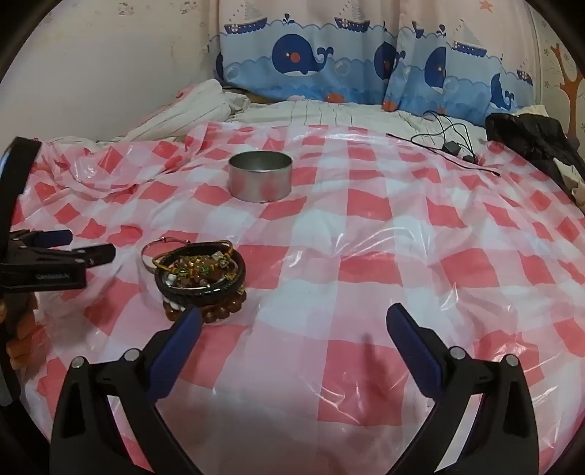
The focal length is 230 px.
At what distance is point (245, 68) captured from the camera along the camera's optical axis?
792 millimetres

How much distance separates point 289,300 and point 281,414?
80mm

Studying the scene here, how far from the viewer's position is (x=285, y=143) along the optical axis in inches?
21.72

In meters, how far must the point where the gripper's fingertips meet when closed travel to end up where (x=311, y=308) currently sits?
0.027

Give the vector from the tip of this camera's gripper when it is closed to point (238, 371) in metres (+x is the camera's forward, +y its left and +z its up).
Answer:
(-0.017, 0.033, -0.036)

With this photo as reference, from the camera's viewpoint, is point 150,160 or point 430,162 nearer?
point 430,162

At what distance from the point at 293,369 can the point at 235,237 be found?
0.532ft

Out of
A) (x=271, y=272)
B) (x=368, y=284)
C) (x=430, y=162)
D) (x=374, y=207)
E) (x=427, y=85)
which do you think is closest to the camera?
(x=368, y=284)

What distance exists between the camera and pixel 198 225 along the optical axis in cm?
25.5

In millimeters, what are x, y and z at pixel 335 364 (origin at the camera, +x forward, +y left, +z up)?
(118, -25, -70)

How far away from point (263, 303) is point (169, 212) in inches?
8.33

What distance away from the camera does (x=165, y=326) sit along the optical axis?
0.147 meters

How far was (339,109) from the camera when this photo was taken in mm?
787

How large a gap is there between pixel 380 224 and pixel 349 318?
13.0 cm

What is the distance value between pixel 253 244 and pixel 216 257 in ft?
0.154

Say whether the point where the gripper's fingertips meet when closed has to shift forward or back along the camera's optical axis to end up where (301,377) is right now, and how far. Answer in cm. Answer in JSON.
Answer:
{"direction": "back", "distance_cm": 1.8}

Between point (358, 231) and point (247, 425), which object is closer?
point (247, 425)

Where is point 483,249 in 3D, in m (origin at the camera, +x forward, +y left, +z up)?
(0.176, -0.202, -0.004)

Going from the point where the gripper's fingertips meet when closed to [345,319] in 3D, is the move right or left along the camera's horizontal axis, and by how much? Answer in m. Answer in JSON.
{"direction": "right", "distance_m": 0.034}

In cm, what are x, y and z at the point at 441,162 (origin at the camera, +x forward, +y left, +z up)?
(37.6, -31.3, 17.5)

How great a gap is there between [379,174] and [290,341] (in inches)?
11.93

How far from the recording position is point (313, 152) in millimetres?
463

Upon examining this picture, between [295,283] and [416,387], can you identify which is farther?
[295,283]

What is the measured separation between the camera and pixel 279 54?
0.741 metres

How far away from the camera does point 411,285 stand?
0.536 ft

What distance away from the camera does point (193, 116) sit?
0.635 meters

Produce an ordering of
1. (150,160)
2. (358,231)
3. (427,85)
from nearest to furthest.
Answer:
(358,231), (150,160), (427,85)
